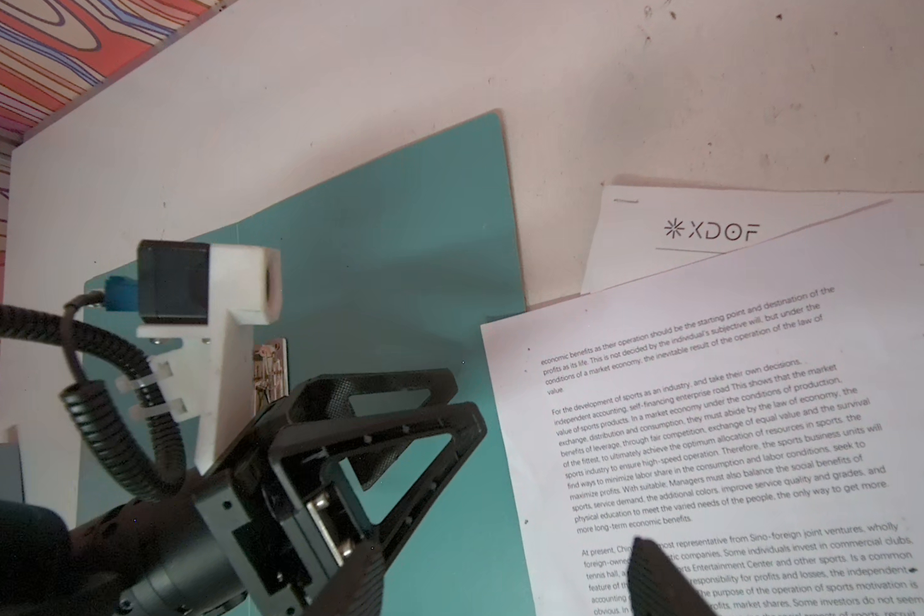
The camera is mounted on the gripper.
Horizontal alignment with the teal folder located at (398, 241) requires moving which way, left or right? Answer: Left
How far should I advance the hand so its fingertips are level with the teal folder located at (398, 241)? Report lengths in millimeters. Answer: 232 mm
